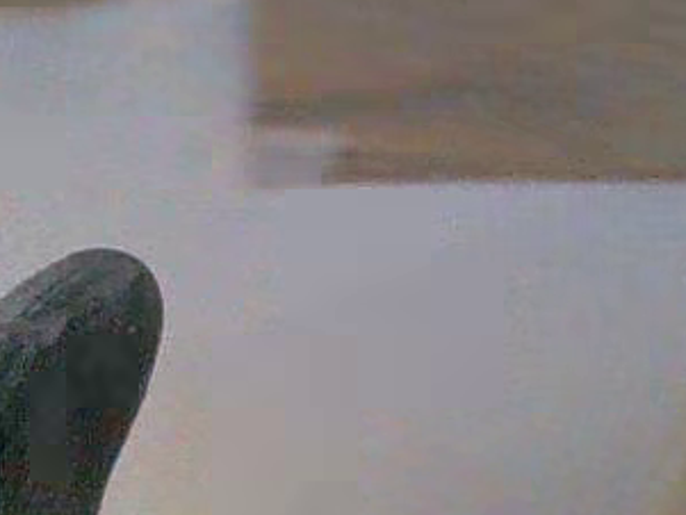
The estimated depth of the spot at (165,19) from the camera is 38.9 cm.
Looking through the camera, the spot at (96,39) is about 38.9 cm away.
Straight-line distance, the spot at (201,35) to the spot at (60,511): 34.0 cm.
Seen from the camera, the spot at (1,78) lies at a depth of 39.3 cm.
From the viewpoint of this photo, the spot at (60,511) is 7.9 cm away.
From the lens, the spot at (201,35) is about 39.6 cm away.
